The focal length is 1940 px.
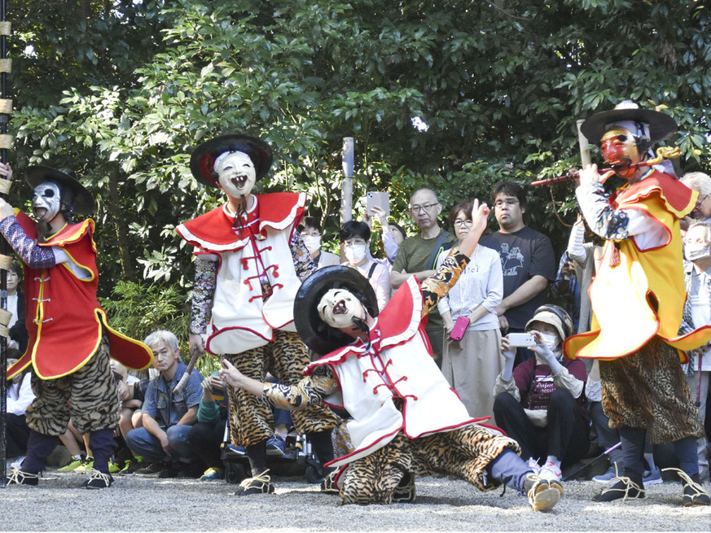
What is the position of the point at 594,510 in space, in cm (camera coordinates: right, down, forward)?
(112, 115, 912)

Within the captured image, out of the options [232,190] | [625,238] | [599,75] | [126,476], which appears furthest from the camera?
[599,75]

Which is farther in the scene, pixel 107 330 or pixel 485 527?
pixel 107 330

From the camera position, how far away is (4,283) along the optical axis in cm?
1093

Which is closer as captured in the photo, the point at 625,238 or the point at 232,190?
the point at 625,238

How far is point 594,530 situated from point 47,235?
4.99 m

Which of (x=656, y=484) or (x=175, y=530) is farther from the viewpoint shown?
(x=656, y=484)

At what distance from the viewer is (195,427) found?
13152 mm

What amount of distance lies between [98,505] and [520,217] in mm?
5592

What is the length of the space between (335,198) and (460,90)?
6.69 ft

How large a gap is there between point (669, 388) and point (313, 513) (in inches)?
74.1

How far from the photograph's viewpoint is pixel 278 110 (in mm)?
17313

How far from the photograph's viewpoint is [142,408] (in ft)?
47.0

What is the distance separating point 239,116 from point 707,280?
19.0 ft

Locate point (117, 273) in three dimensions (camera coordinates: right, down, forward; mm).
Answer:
(-2750, 75, 22460)

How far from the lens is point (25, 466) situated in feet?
38.9

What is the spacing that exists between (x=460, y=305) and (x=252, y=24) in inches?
255

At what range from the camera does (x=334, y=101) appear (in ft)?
59.9

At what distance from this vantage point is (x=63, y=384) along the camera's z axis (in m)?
11.7

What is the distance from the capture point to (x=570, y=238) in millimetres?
13278

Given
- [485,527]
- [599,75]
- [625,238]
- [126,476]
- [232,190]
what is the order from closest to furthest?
[485,527]
[625,238]
[232,190]
[126,476]
[599,75]

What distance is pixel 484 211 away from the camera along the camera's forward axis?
10.4 metres

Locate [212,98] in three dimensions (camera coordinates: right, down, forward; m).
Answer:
(-1.28, -1.50, 17.33)
